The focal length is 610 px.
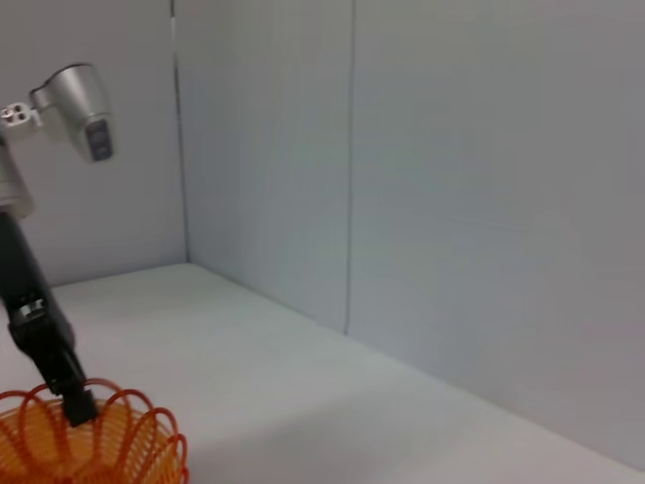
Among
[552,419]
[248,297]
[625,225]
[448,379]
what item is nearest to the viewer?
[625,225]

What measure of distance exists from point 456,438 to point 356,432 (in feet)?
0.256

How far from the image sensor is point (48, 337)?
1.217 ft

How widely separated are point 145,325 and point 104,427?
0.277 meters

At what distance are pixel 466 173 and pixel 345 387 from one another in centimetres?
22.0

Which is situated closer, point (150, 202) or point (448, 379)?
point (448, 379)

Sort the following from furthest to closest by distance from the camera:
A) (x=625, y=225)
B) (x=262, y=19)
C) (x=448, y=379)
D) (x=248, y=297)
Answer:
(x=248, y=297) > (x=262, y=19) > (x=448, y=379) > (x=625, y=225)

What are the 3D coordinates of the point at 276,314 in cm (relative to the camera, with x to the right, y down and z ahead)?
(-6.3, 8.5, 73.4)

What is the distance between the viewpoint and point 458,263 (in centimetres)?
52.6

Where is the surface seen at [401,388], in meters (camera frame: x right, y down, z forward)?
(0.066, 0.132, 0.556)

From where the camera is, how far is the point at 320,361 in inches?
23.97

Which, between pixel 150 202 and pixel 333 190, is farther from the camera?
pixel 150 202

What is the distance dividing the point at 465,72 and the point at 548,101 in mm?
77

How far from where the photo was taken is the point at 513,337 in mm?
498

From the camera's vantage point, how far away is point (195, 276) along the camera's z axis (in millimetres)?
873

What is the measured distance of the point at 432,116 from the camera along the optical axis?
0.517 metres

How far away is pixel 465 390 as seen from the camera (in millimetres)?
549

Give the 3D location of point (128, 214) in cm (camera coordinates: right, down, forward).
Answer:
(-28.3, -4.2, 86.6)

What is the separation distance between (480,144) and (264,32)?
1.026 feet

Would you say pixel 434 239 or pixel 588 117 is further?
pixel 434 239

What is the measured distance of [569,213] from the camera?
439 mm

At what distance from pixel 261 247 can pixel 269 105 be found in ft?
0.589

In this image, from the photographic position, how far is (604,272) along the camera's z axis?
1.405ft
